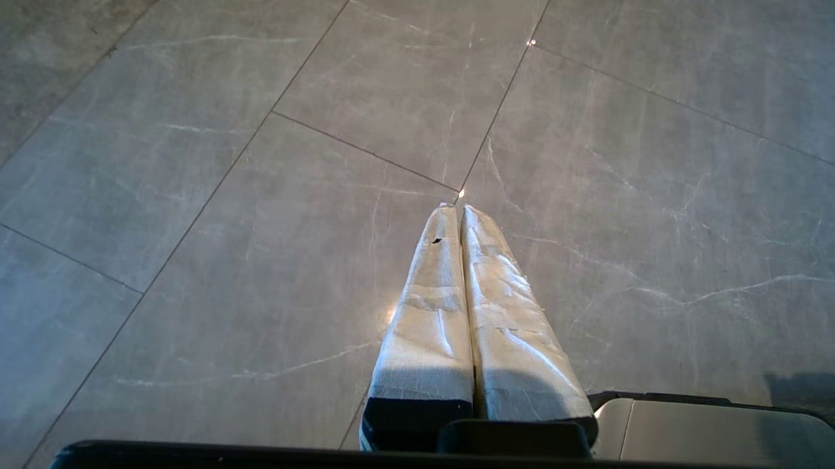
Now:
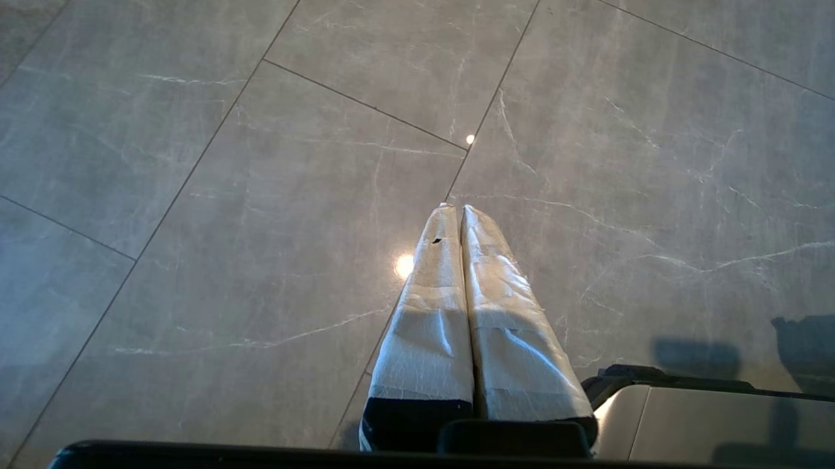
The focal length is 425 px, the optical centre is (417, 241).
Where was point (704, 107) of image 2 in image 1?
[674, 153]
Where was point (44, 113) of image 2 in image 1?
[67, 158]
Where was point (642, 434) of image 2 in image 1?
[628, 447]
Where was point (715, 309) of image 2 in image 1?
[698, 339]
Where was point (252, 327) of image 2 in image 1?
[253, 359]
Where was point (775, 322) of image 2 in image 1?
[756, 351]
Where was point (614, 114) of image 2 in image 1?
[593, 159]
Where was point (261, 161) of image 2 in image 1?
[267, 202]
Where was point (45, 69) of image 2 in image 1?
[72, 119]
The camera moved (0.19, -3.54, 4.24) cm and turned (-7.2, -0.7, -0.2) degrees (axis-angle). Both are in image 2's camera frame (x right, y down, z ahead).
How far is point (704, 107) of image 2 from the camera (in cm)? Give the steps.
Same point in image 1: (674, 153)
Lens distortion: small
With the camera's turn undone = (674, 153) rotated by (7.2, 0.7, 0.2) degrees = (691, 96)
Shift in x = 691 - 704 = -13 px
Pixels from centre = 691 - 417 = 274 px
Depth = (focal length · move right - pixels from centre · move ahead) / shift = (425 · 0.19 - 274 · 4.24) / (-13) = (80.75 - 1161.76) / (-13) = -1081.01 / (-13) = 83.2 cm
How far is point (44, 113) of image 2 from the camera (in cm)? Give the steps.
Same point in image 1: (67, 158)
Lens distortion: small
With the camera's turn undone = (67, 158) rotated by (7.2, 0.7, 0.2) degrees = (65, 101)
Shift in x = 65 - 44 = 21 px
Pixels from centre = 65 - 417 = -352 px
Depth = (focal length · move right - pixels from centre · move ahead) / shift = (425 · 0.19 - (-352) · 4.24) / 21 = (80.75 - (-1492.48)) / 21 = 1573.23 / 21 = 74.9 cm
